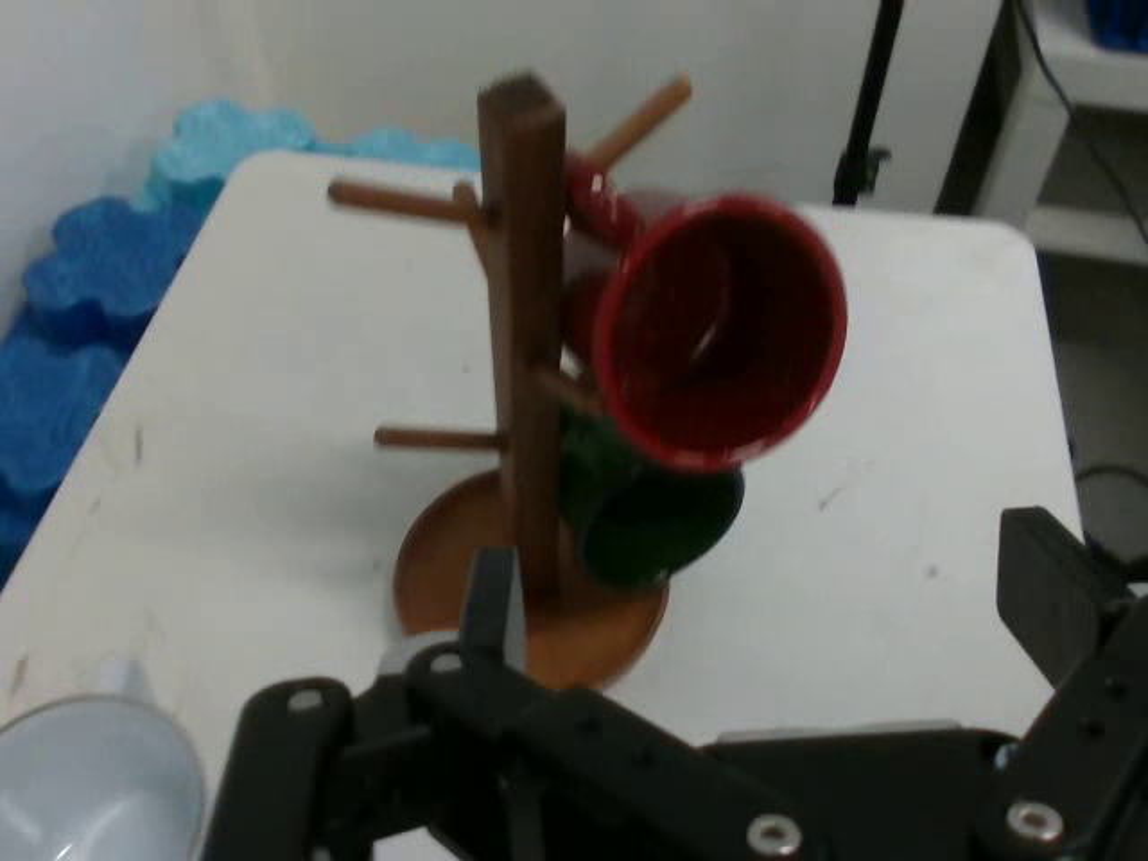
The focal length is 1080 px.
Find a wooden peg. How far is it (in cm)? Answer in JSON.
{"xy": [675, 94], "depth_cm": 38.5}
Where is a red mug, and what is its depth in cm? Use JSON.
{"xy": [707, 332], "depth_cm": 48.2}
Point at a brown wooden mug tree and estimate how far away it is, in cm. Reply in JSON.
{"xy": [587, 628], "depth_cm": 57.0}
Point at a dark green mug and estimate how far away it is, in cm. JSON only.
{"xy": [643, 519], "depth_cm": 55.3}
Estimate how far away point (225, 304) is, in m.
0.737
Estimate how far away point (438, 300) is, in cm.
74.3
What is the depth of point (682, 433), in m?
0.422
